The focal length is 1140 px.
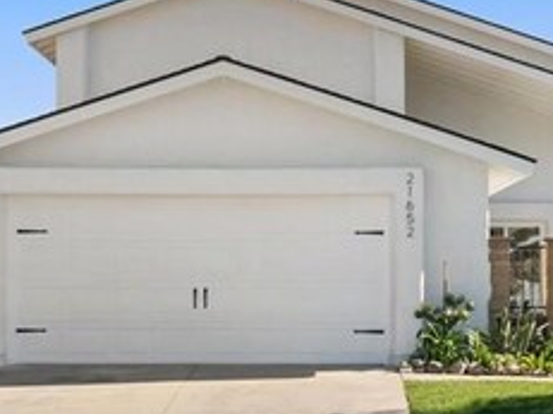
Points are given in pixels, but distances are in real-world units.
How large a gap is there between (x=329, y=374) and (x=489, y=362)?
2.05 meters

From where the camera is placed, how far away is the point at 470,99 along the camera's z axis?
70.7 ft

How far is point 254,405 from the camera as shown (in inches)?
490

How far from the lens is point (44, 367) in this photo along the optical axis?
50.0 ft

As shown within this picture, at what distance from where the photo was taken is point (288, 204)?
1558 centimetres

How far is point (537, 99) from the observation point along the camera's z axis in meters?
20.9

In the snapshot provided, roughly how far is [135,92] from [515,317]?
6087mm

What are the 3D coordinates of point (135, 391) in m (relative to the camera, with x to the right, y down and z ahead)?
(-1.65, 2.16, 13.36)

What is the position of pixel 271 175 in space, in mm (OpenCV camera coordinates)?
(-58, -409, 15428)

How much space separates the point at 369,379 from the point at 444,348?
1.23m

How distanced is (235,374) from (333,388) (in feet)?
5.20

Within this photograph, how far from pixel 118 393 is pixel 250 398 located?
1.58 meters

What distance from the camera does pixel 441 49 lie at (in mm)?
19441

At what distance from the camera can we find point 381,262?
15433mm

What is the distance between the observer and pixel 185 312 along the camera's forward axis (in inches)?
612

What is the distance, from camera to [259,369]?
49.0 feet

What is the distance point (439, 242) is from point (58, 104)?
27.2ft

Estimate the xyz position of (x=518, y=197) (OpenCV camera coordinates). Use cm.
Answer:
(455, -18, 2140)
